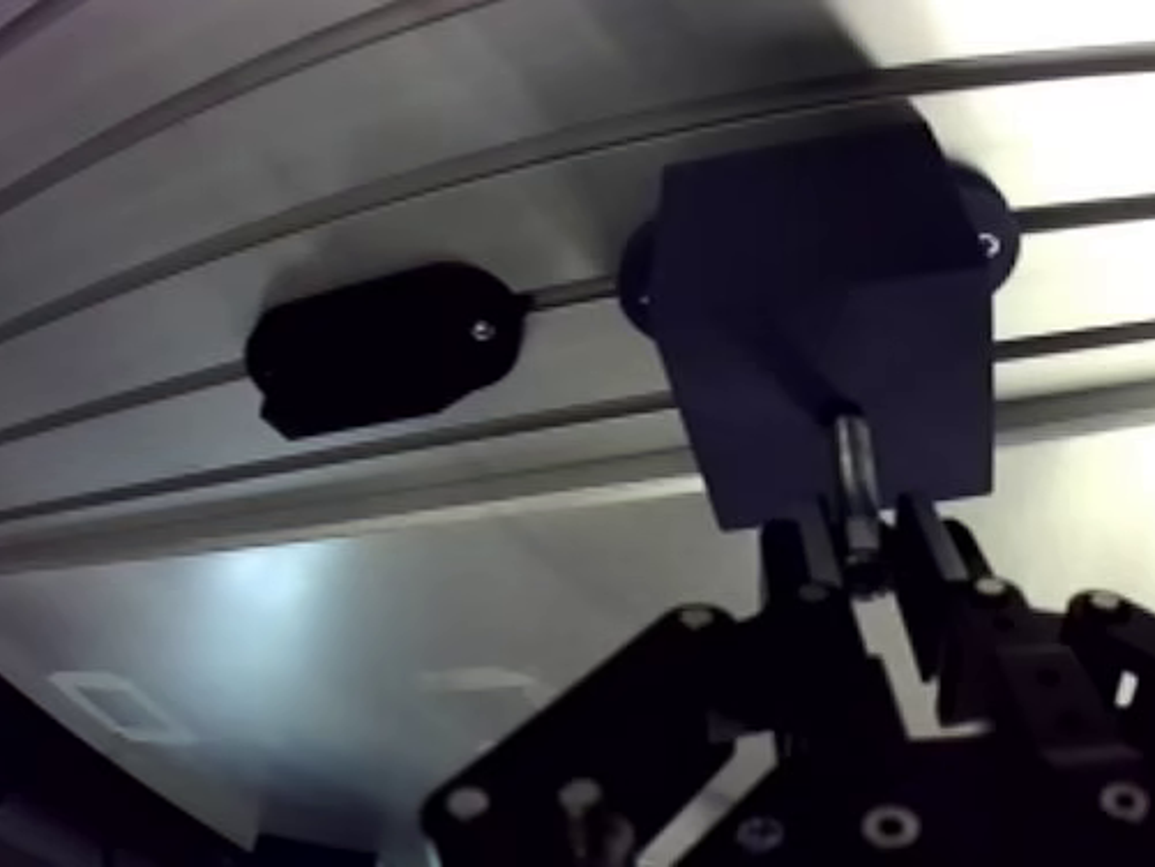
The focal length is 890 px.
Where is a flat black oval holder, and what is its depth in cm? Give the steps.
Position in the image: (379, 347)
Edges: (373, 277), (411, 418)
Apparent span = √((411 - 373)² + (418 - 277)²) = 146 px
Physical span ≈ 4.7 cm
Distance from the camera = focal length × physical span / apparent span = 890 × 4.7 / 146 = 28.7 cm
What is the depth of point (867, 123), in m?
0.226
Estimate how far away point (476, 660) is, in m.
0.412
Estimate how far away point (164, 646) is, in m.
0.426
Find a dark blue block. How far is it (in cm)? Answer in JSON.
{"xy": [821, 323], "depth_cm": 19.0}
